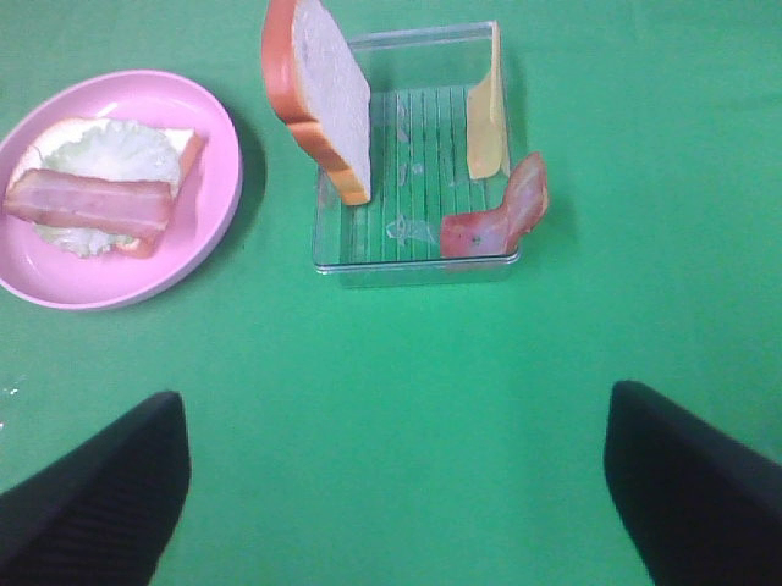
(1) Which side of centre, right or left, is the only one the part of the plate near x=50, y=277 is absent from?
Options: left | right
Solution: right
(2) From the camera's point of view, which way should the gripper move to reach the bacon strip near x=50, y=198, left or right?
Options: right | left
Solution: left
